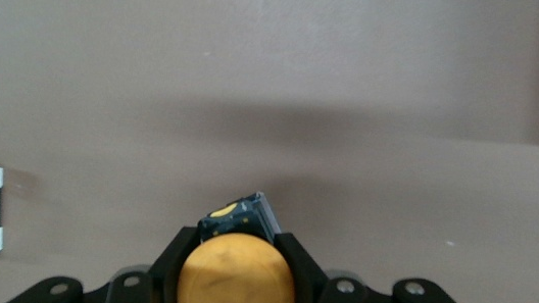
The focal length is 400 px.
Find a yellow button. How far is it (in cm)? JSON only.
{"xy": [236, 282], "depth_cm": 12.7}
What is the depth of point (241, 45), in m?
0.301
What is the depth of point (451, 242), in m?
0.304
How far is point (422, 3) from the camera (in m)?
0.288
